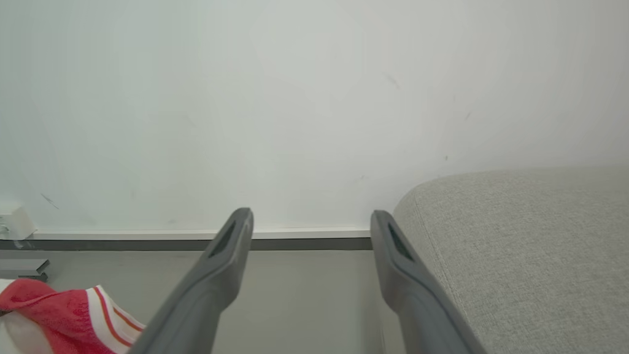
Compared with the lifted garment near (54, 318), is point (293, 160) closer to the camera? No
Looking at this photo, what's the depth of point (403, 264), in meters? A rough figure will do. 0.08 meters
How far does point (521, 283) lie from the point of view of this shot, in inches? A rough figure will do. 9 inches
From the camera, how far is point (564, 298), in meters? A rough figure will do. 0.21 meters
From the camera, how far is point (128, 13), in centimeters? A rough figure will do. 57 centimeters
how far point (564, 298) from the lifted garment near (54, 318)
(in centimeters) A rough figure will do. 39 centimeters
